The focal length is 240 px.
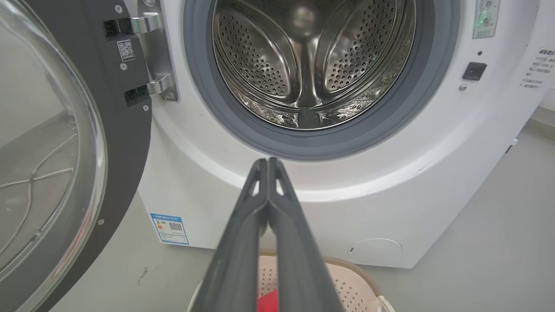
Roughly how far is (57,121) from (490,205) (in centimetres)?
108.1

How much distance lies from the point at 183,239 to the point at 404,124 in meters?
0.524

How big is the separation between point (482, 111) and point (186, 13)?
1.357 feet

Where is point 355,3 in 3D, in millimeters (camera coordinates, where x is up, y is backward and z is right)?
(391, -594, 199)

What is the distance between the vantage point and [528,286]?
555 mm

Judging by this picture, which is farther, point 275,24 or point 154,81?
point 275,24

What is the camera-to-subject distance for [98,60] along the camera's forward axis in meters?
0.232

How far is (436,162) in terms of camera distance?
1.213 feet

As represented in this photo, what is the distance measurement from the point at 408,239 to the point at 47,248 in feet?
1.882

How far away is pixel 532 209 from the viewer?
2.506 ft

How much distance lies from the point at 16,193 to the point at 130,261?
0.431 m

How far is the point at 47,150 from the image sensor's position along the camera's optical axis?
0.222 metres

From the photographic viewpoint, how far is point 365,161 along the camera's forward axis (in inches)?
15.99

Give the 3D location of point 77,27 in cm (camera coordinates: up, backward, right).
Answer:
(11.9, -20.6, -18.5)

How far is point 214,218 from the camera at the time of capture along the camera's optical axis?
50.0 centimetres

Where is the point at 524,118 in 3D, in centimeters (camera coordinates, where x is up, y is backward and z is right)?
(5.2, -31.7, 34.0)

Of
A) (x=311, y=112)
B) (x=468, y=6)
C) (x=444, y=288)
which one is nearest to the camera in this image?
(x=468, y=6)

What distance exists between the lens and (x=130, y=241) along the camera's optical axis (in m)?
0.611

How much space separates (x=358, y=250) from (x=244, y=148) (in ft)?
1.133

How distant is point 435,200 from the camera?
0.421 meters

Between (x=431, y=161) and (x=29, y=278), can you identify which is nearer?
(x=29, y=278)

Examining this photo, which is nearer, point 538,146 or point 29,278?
point 29,278

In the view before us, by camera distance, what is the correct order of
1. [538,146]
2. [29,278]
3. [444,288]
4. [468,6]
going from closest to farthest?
[29,278] → [468,6] → [444,288] → [538,146]
